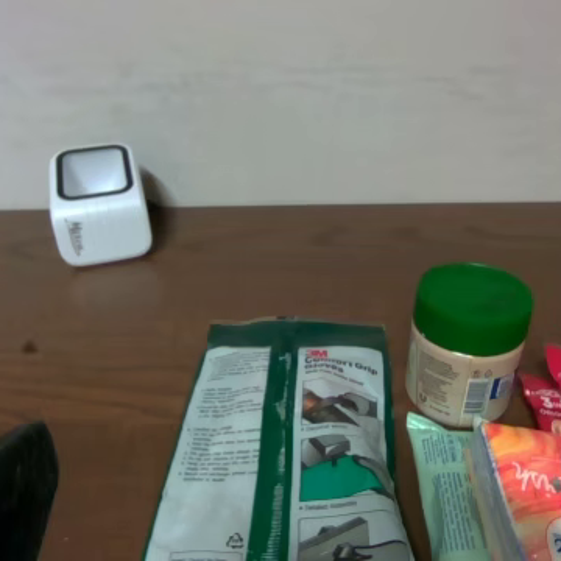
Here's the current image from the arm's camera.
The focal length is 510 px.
How far forward must the end effector still travel before its fingertips draw level with the green-lidded jar?
A. 370 millimetres B. 802 millimetres C. 171 millimetres
C.
how far left-right is the packet at (547, 402) relative to the hand
A. 153 millimetres to the right B. 153 millimetres to the left
A.
Alignment to the green-and-white package at (278, 493), two components please: lateral and vertical.
A. 13 millimetres to the left, 138 millimetres down B. 13 millimetres to the left, 138 millimetres up
A.
How far to go forward till I'm level with the green-and-white package at (278, 493)?
A. 119 millimetres B. 47 millimetres C. 75 millimetres
A.
gripper pushed 300 millimetres where it points... still short of the packet at (547, 402)?
A. Yes B. No
B.
